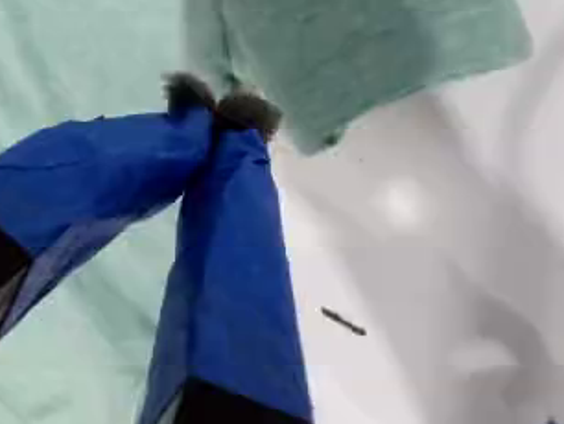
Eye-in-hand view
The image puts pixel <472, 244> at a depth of 266 mm.
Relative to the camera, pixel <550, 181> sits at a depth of 247 mm.
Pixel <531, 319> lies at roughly 266 mm from the camera.
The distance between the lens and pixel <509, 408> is 281 mm.
